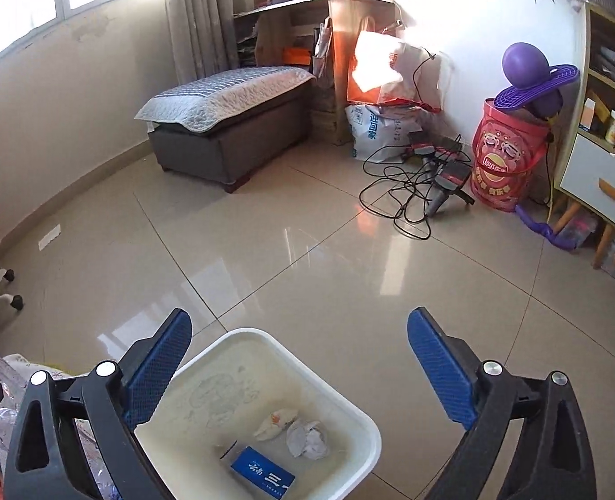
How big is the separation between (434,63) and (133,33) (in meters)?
1.565

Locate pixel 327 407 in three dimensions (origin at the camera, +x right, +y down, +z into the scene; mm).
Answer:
(25, 188, 290)

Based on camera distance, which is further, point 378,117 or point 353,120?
point 353,120

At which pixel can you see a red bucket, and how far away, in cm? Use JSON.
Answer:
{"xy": [502, 159], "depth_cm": 68.7}

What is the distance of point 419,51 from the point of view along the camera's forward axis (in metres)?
0.789

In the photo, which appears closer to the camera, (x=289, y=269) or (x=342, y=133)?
(x=289, y=269)

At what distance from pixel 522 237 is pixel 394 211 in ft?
1.520

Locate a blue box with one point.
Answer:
[264, 474]

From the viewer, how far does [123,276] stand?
732mm

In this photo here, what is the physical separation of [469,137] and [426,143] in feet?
0.748

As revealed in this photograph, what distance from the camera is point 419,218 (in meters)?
0.803

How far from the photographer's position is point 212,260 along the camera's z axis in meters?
0.752

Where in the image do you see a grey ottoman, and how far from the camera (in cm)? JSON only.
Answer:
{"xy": [230, 124], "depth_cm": 84.0}

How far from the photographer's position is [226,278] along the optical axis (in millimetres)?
703

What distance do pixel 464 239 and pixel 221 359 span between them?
730mm

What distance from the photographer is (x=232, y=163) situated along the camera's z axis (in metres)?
0.917

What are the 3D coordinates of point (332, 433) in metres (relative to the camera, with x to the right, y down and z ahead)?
(0.044, 0.309, 0.387)

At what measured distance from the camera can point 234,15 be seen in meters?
1.082

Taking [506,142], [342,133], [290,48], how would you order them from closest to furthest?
[506,142] → [342,133] → [290,48]

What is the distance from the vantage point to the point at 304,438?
399 millimetres
